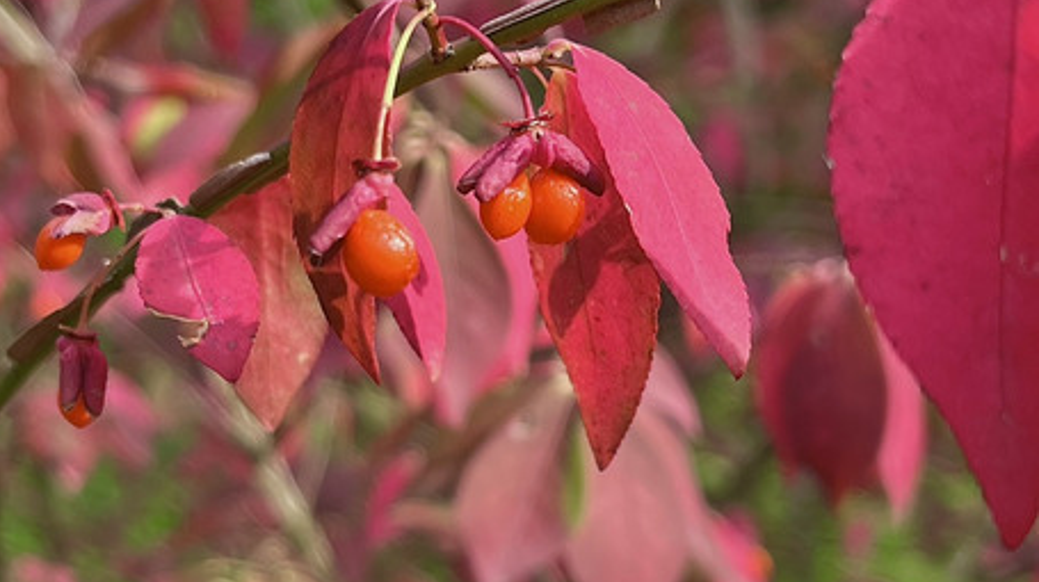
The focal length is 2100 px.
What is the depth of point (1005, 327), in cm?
20.8
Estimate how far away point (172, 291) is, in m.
0.234
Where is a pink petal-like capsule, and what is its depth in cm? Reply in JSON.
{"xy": [83, 373], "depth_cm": 25.0}
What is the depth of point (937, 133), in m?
0.209
